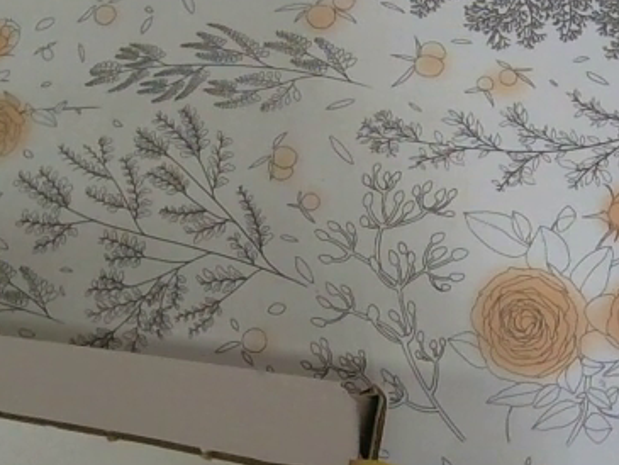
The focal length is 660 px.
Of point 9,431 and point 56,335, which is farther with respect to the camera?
point 56,335

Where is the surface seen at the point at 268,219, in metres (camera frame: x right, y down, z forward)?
(-0.015, -0.005, 0.249)

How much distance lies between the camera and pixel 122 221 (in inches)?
10.09

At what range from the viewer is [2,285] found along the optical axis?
0.841ft

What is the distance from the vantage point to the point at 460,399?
0.226m

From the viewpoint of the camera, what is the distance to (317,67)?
26.1 centimetres

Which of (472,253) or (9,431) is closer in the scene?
(9,431)

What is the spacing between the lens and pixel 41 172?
265mm

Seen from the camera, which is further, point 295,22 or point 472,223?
point 295,22

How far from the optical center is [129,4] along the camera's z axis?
278 mm

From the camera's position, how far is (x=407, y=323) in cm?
23.5

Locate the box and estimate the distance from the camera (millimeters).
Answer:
(46, 416), 106 millimeters

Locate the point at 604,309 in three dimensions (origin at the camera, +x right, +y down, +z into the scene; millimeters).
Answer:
(104, 27, 227)

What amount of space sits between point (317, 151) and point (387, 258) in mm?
49

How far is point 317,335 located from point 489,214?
0.076 meters

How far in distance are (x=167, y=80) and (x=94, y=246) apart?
0.072 m

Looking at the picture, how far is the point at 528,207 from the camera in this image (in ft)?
0.783

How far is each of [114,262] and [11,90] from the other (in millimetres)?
87
